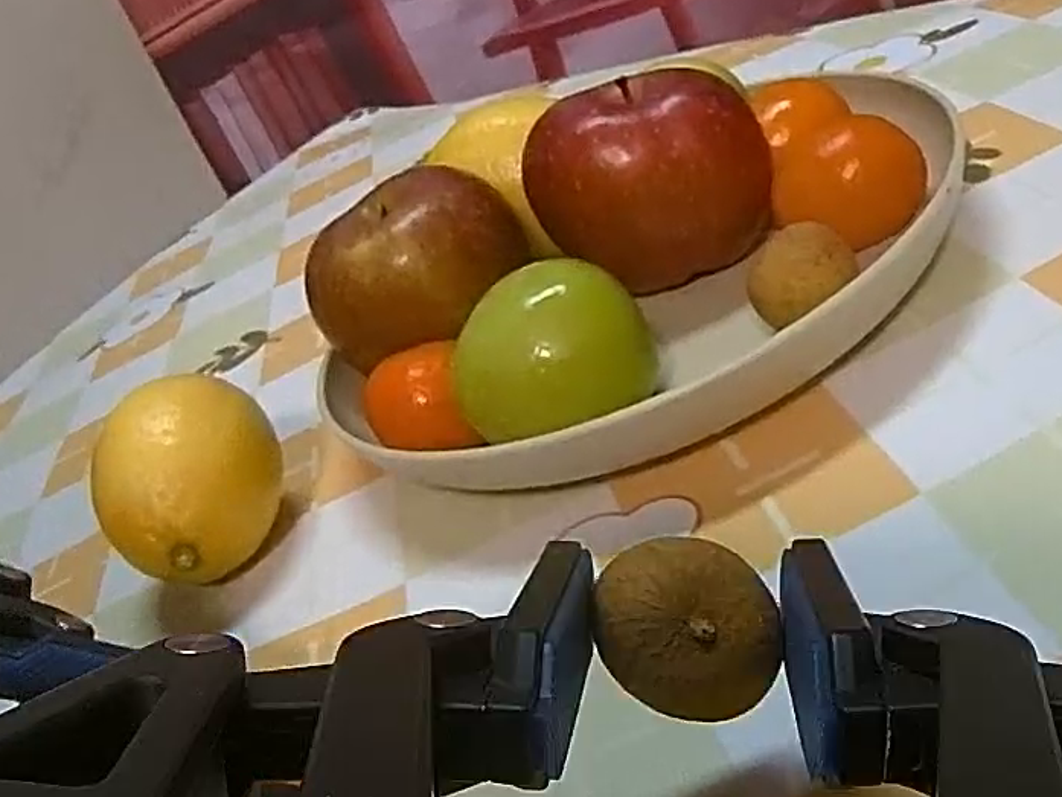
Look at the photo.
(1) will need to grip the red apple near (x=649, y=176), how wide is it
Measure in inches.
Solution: about 2.6 in
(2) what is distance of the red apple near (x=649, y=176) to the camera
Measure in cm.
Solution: about 29.8 cm
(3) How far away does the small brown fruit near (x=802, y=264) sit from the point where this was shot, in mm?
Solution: about 270 mm
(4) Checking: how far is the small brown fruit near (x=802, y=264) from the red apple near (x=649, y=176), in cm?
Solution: about 5.3 cm
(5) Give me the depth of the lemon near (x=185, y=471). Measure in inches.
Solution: about 10.8 in
